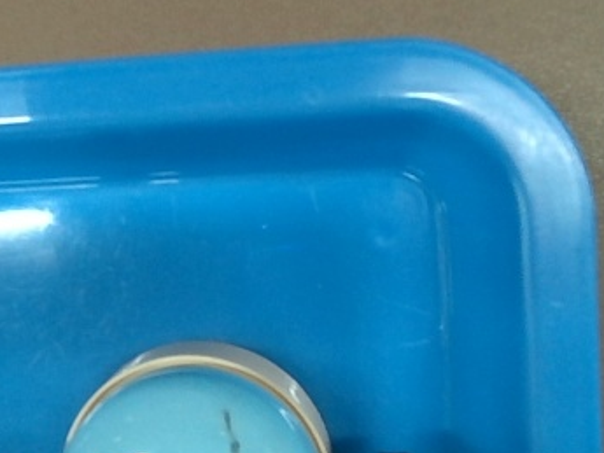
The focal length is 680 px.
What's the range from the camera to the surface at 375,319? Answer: 163mm.
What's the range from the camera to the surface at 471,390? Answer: 154mm.
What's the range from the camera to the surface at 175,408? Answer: 137mm.
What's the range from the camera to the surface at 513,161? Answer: 132mm.
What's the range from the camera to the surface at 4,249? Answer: 165mm.
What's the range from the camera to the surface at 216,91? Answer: 132mm.
